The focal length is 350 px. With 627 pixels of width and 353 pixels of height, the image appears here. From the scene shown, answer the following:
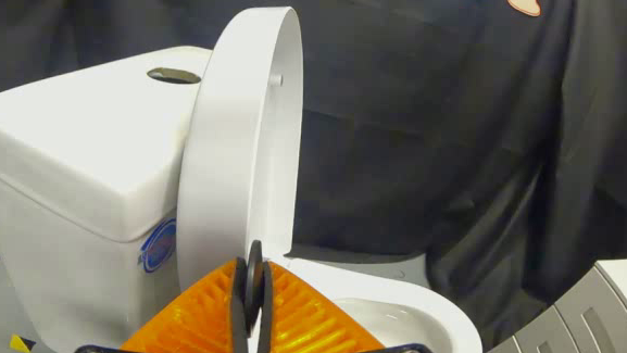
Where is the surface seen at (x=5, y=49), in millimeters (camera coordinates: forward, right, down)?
(569, -774, -326)

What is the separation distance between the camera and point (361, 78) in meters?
1.027

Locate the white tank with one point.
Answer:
[76, 148]

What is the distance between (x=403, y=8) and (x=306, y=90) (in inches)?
16.85

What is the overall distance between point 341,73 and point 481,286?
1090mm

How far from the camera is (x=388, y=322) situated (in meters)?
0.579

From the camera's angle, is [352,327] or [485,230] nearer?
[352,327]

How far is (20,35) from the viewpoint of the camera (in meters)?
0.591

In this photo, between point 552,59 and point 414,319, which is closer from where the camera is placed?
point 414,319

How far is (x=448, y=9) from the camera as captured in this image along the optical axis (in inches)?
37.40

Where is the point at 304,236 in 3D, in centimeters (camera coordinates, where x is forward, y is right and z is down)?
(130.1, -2.7, 25.9)

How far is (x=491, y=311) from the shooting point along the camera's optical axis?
113.2cm

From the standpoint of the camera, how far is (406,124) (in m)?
1.128

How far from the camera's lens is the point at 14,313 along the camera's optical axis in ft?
1.514

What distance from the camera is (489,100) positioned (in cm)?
112.7

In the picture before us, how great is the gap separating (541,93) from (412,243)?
2.792 ft

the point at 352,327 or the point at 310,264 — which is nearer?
the point at 352,327

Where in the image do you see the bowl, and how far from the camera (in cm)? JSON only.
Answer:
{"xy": [424, 327], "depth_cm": 55.6}

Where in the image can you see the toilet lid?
(241, 142)

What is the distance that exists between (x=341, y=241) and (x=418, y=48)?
33.14 inches
